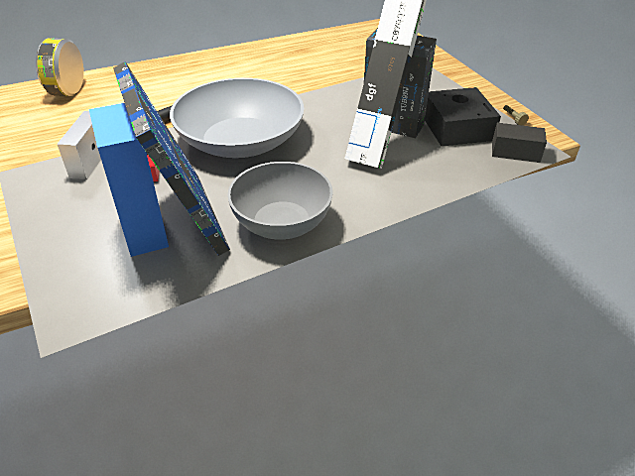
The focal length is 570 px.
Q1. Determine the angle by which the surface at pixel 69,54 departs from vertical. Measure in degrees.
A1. ~0 deg

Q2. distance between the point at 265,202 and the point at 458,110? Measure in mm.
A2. ~309 millimeters

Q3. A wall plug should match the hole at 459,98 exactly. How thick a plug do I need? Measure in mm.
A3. ~24 millimeters

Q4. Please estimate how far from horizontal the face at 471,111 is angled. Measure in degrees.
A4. ~0 deg

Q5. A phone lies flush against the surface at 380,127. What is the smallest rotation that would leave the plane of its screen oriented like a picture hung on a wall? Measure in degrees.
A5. ~35 deg

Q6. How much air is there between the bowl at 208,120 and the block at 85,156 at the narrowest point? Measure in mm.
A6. ~88 millimeters

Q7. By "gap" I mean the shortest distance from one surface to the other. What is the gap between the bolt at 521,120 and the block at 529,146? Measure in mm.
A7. ~50 millimeters

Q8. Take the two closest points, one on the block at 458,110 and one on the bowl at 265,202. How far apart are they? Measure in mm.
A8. ~210 millimeters

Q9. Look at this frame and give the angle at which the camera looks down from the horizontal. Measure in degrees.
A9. ~42 deg

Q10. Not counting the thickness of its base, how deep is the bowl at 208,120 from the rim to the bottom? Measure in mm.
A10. ~43 millimeters

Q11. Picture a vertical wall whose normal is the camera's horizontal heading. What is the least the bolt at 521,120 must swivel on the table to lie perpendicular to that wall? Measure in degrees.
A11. ~25 deg

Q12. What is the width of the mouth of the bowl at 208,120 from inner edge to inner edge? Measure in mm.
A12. ~173 millimeters

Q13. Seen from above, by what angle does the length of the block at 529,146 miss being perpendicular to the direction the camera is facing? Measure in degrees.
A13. ~13 deg

